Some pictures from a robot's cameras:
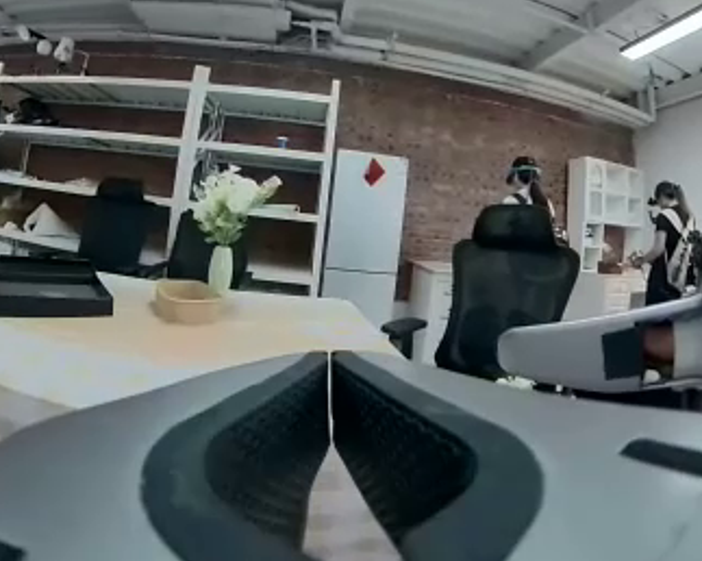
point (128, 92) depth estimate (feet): 6.3
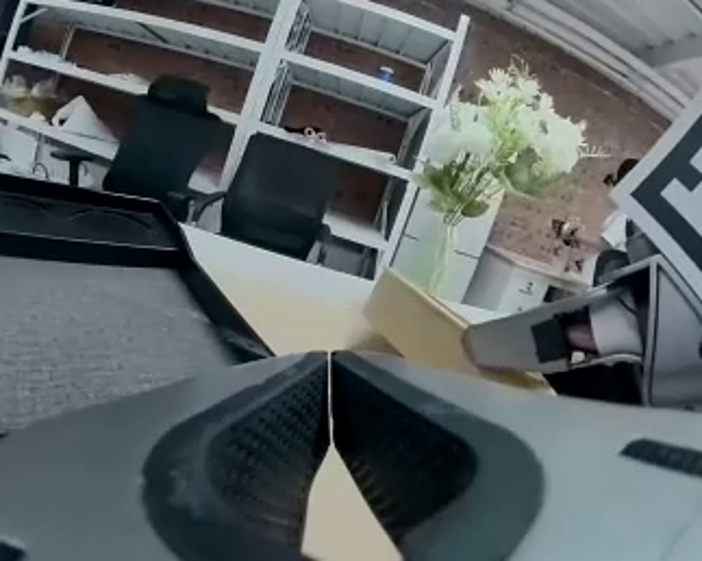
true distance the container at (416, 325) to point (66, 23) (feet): 10.8
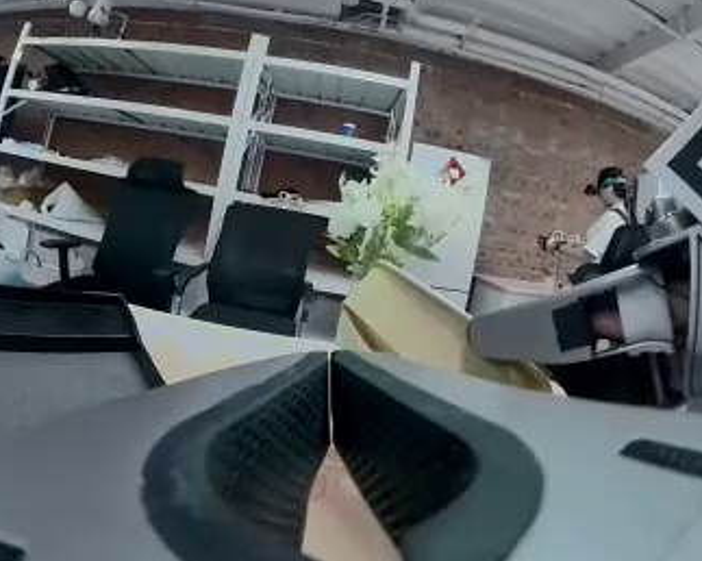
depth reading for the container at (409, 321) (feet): 0.7
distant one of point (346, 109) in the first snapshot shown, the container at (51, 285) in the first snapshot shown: point (346, 109) in the first snapshot shown
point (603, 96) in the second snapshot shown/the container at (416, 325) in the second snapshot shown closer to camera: container at (416, 325) in the second snapshot shown
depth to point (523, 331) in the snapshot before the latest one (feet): 0.5
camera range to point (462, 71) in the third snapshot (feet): 7.5
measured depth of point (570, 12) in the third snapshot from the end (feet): 6.0
